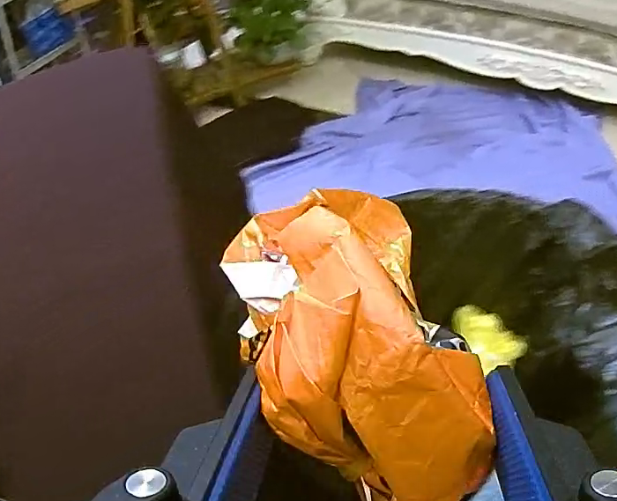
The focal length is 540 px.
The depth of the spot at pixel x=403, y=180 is 126.4 cm.
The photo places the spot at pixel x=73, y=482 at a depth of 14.8 cm.
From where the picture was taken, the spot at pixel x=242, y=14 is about 153.7 cm away.
